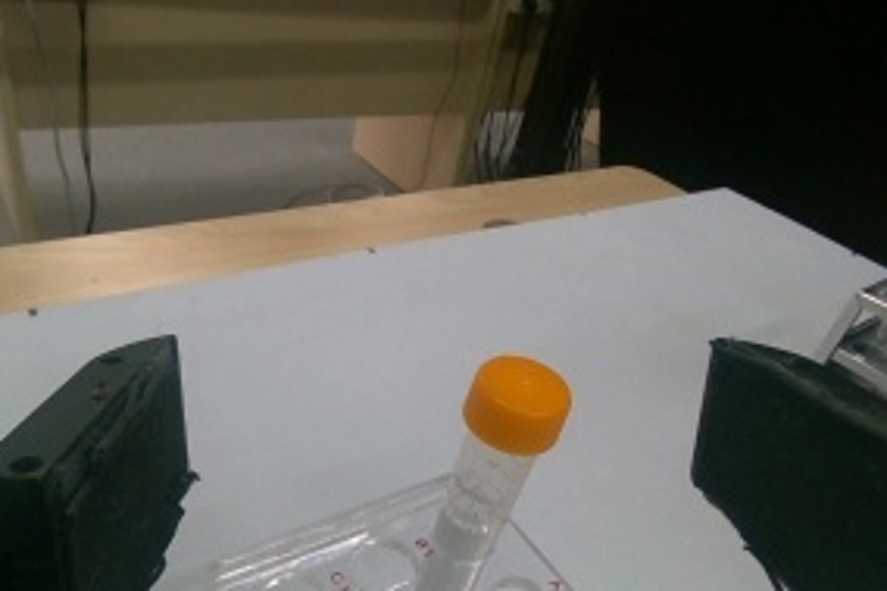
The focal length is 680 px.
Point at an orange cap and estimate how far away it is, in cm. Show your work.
Location: (516, 404)
Edge pixels: (471, 386), (564, 423)
Size in the image = √((564 − 471)² + (423 − 386)²) = 100 px
Actual size ≈ 2.0 cm
Distance from the camera = focal length × actual size / size in the image = 680 × 2.0 / 100 = 13.6 cm
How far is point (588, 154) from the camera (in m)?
1.612
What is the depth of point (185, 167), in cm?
212.1
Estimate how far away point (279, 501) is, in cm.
26.3
